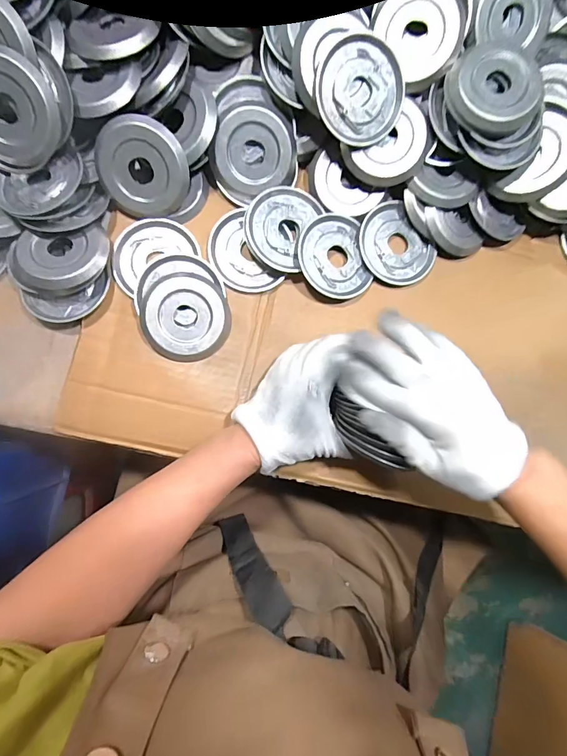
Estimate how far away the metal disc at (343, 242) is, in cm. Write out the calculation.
Endpoints: (335, 214), (335, 300)
Actual span ≈ 8.8 cm
Span in pixels = 300 − 214 = 86 px
Focal length ≈ 390 px
Depth = focal length × actual span ÷ span in pixels = 390 × 8.8 ÷ 86 = 39.9 cm
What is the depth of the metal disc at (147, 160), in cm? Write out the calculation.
Endpoints: (140, 114), (140, 217)
Actual span ≈ 9.7 cm
Span in pixels = 217 − 114 = 103 px
Depth = focal length × actual span ÷ span in pixels = 390 × 9.7 ÷ 103 = 36.7 cm
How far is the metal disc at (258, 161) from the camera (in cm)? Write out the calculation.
Endpoints: (247, 105), (247, 204)
Actual span ≈ 9.9 cm
Span in pixels = 204 − 105 = 99 px
Depth = focal length × actual span ÷ span in pixels = 390 × 9.9 ÷ 99 = 39.0 cm
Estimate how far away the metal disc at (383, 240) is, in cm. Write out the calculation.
Endpoints: (369, 212), (417, 282)
Actual span ≈ 8.8 cm
Span in pixels = √((417 − 369)² + (282 − 212)²) = 85 px
Depth = focal length × actual span ÷ span in pixels = 390 × 8.8 ÷ 85 = 40.4 cm
